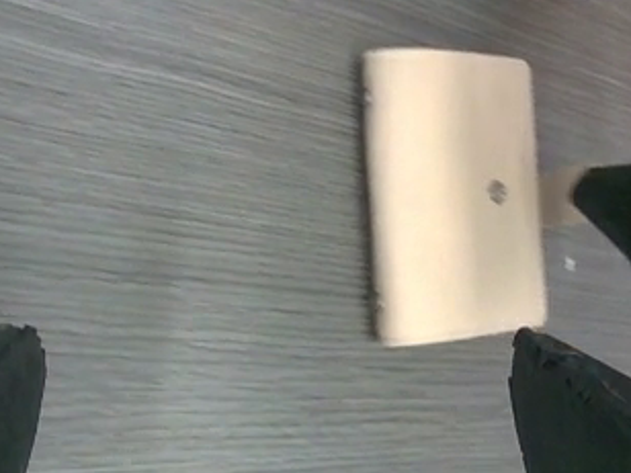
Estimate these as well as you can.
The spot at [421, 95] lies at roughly 283 mm from the camera.
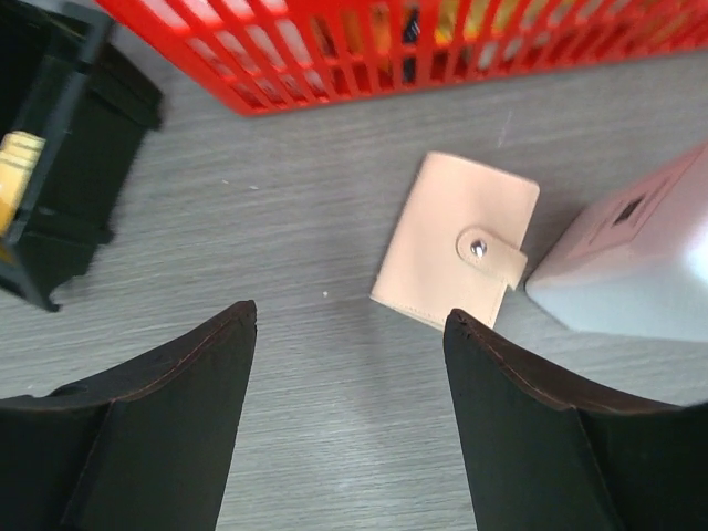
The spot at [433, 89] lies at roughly 300 mm from the camera.
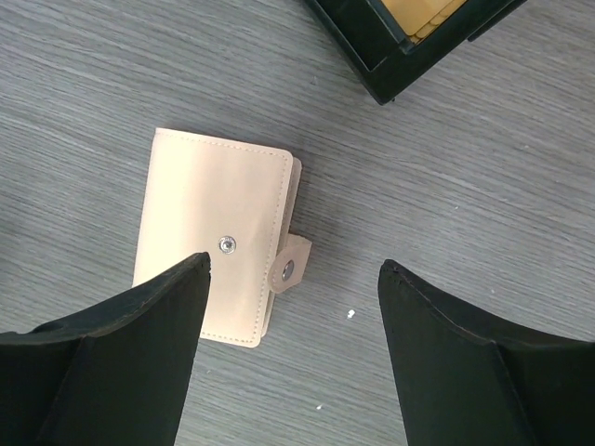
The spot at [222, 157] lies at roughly 179 mm from the camera.
